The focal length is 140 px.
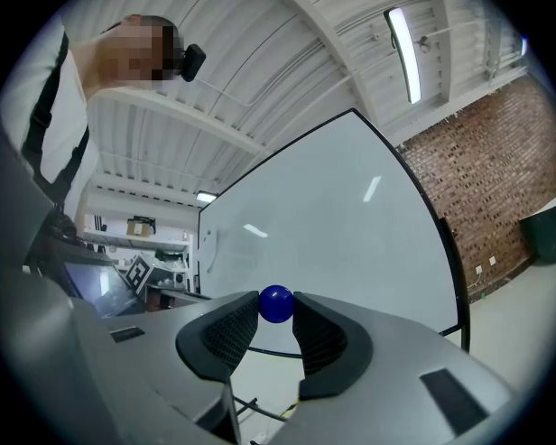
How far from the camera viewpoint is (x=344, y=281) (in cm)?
39.3

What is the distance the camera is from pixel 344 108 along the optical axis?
141.4 centimetres

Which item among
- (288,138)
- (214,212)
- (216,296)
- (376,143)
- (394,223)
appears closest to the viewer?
(394,223)

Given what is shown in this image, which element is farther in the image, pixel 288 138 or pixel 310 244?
pixel 288 138

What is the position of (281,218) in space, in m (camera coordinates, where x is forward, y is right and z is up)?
(0.577, 0.013, 0.015)

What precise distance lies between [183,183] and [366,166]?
2782mm

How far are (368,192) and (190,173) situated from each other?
100.42 inches

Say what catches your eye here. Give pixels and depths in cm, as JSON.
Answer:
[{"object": "blue magnet", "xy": [276, 303], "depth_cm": 9.5}]

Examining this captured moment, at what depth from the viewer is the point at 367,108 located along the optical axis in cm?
131.8

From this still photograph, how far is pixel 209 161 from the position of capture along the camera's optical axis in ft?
6.302

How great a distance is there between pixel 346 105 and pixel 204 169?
92.84 inches

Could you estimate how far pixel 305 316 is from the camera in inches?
3.04

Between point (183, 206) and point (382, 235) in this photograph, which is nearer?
point (382, 235)

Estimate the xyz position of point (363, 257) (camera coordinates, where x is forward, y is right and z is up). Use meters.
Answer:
(0.378, 0.268, -0.111)

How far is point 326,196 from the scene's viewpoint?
0.490 meters

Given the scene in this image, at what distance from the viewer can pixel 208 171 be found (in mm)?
2114

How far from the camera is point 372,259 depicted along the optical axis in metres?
0.362

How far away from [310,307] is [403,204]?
0.474 meters
